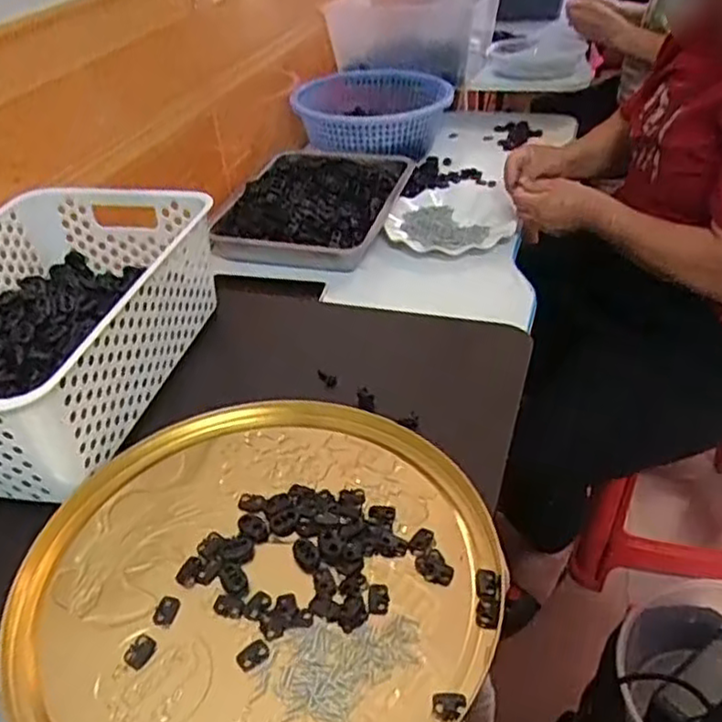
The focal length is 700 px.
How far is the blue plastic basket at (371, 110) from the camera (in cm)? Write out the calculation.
Endpoints: (289, 100), (443, 117)
Real size ≈ 27.6 cm
Apparent size = √((443 − 289)² + (117 − 100)²) = 155 px
Distance = focal length × real size ÷ apparent size = 700 × 27.6 ÷ 155 = 124.6 cm
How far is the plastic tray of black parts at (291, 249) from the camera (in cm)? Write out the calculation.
Endpoints: (212, 252), (415, 165)
Real size ≈ 33.1 cm
Apparent size = √((415 − 212)² + (252 − 165)²) = 221 px
Distance = focal length × real size ÷ apparent size = 700 × 33.1 ÷ 221 = 104.8 cm
